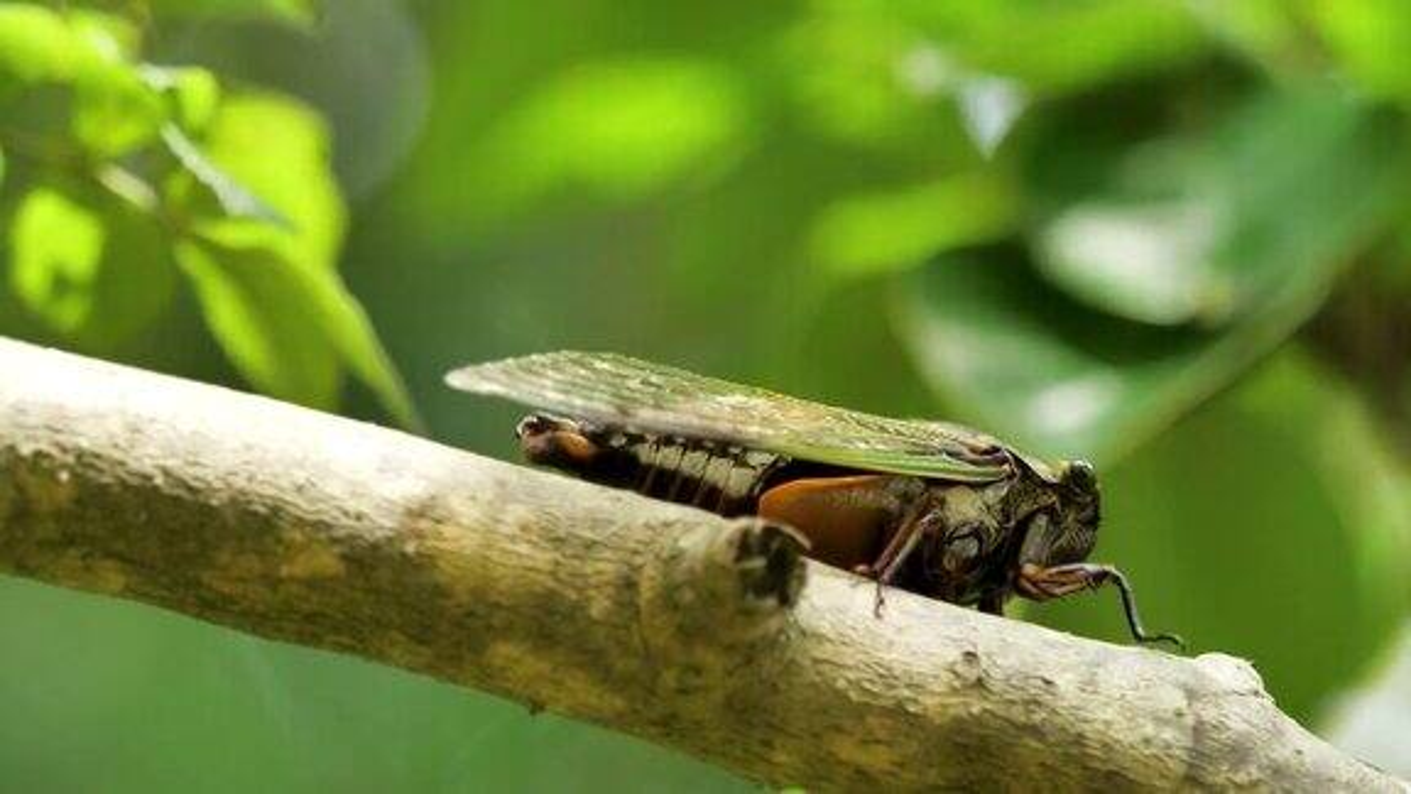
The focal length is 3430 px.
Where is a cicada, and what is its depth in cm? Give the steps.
Location: (821, 479)
Opposite edges: (447, 376), (1174, 640)
Apparent size = sqrt((1174 - 447)**2 + (640 - 376)**2) = 773 px
Physical size ~ 5.4 cm
Depth = focal length * physical size / apparent size = 3430 * 5.4 / 773 = 24.0 cm
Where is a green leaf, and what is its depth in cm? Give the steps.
Location: (1145, 363)
Opposite edges: (954, 398), (1395, 167)
Apparent size = sqrt((1395 - 954)**2 + (398 - 167)**2) = 498 px
Physical size ~ 4.6 cm
Depth = focal length * physical size / apparent size = 3430 * 4.6 / 498 = 31.7 cm
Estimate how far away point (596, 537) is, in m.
0.215
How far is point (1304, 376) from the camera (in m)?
0.350
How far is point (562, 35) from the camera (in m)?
0.390
